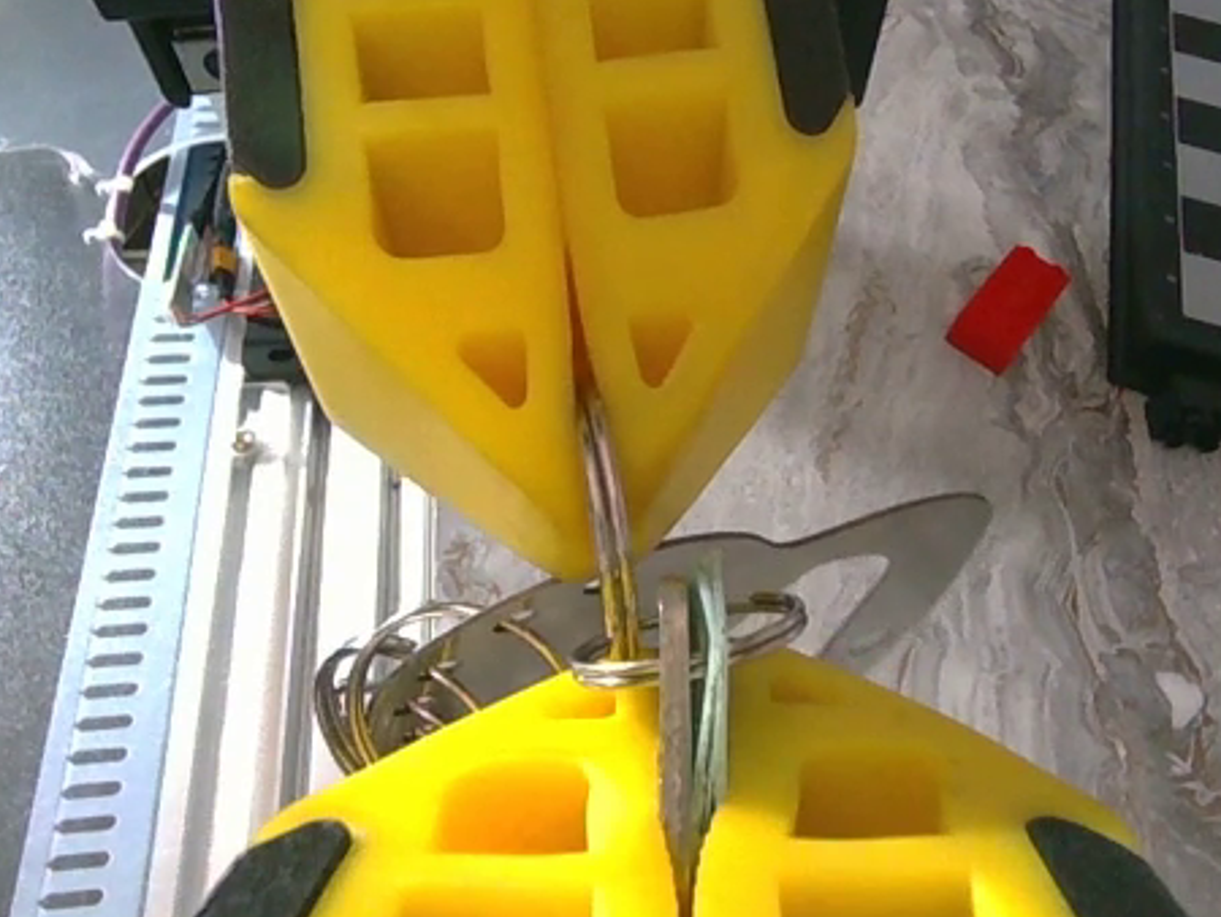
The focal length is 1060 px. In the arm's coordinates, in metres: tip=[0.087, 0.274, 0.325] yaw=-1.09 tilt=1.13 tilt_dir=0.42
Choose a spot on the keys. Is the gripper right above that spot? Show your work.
Keys: at (687, 736)
Where the gripper would land: below the image
Error right in the image ≈ -0.002 m
Error up in the image ≈ -0.009 m (as if seen from straight overhead; perspective puts the point's pixel above the landing spot)
Image right, in the arm's axes = (cos(yaw), sin(yaw)) = (cos(-1.09), sin(-1.09)) = (0.462, -0.887)
Image up, in the arm's axes = (-sin(yaw), cos(yaw)) = (0.887, 0.462)
Move = error right · image right + error up · image up = -0.002 · (0.462, -0.887) + (-0.009) · (0.887, 0.462) = (-0.009, -0.002) m
New position = tip + move = (0.087, 0.274) + (-0.009, -0.002) = (0.078, 0.272) m
Distance to move = √((-0.009)² + (-0.002)²) = 0.009 m
Lined up (within 0.02 m)? 0.009 < 0.02, so yes
